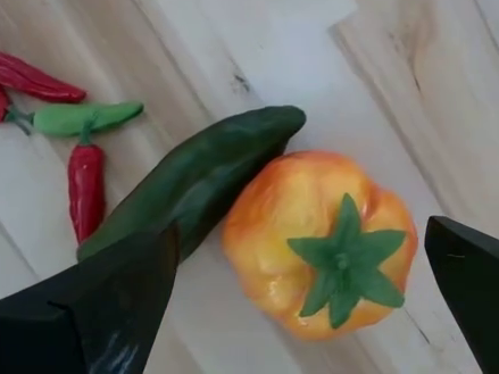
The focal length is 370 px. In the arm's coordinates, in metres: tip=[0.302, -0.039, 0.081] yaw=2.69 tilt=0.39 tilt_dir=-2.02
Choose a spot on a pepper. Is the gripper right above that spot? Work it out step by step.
Pepper: pixel (322, 243)
Where the gripper would land: (301, 225)
Gap right in the image ≈ 0.008 m
Gap up in the image ≈ -0.006 m
Image right, in the arm's axes = (cos(yaw), sin(yaw)) = (cos(2.69), sin(2.69)) = (-0.900, 0.436)
Image up, in the arm's axes = (-sin(yaw), cos(yaw)) = (-0.436, -0.900)
Move = gap right * image right + gap up * image up = 0.008 * (-0.900, 0.436) + (-0.006) * (-0.436, -0.900) = (-0.005, 0.009) m
Goal = tip + move = (0.302, -0.039) + (-0.005, 0.009) = (0.297, -0.030) m
Length of the move = sqrt((-0.005)^2 + 0.009^2) = 0.010 m
Lined up (within 0.02 m)? 0.010 < 0.02, so yes
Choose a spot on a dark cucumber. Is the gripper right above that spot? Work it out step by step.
Dark cucumber: pixel (190, 187)
Where the gripper would land: (301, 225)
Gap right in the image ≈ -0.047 m
Gap up in the image ≈ 0.013 m
Image right, in the arm's axes = (cos(yaw), sin(yaw)) = (cos(2.69), sin(2.69)) = (-0.900, 0.436)
Image up, in the arm's axes = (-sin(yaw), cos(yaw)) = (-0.436, -0.900)
Move = gap right * image right + gap up * image up = -0.047 * (-0.900, 0.436) + 0.013 * (-0.436, -0.900) = (0.037, -0.032) m
Goal = tip + move = (0.302, -0.039) + (0.037, -0.032) = (0.339, -0.071) m
Length of the move = sqrt(0.037^2 + (-0.032)^2) = 0.049 m
Lined up (within 0.02 m)? 0.049 >= 0.02, so no
